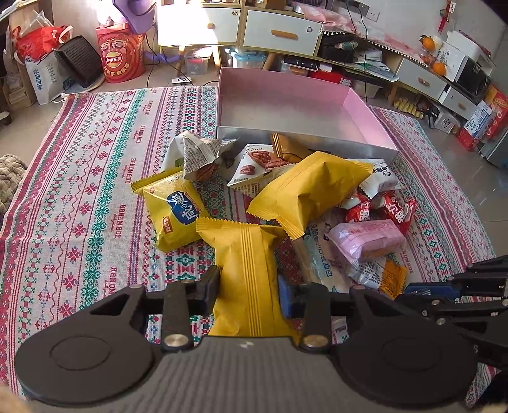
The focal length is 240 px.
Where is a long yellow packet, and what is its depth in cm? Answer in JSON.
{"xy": [321, 179], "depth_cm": 19.4}
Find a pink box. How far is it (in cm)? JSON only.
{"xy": [323, 115], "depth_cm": 37.5}
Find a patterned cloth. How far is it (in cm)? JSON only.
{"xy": [78, 235], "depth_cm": 19.8}
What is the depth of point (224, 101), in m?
0.354
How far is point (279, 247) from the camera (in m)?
0.217
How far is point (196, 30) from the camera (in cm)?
83.0
